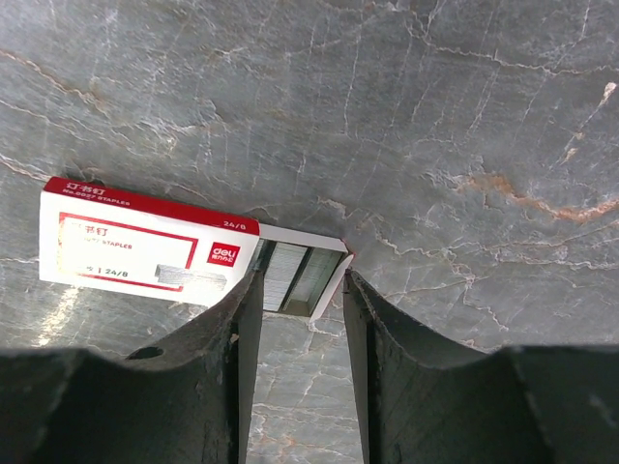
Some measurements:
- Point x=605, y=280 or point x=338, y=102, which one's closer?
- Point x=338, y=102
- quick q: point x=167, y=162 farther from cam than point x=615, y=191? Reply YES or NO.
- NO
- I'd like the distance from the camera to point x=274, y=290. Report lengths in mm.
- Approx. 160 millimeters
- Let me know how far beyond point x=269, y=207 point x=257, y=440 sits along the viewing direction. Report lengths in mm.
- Approx. 102 millimeters
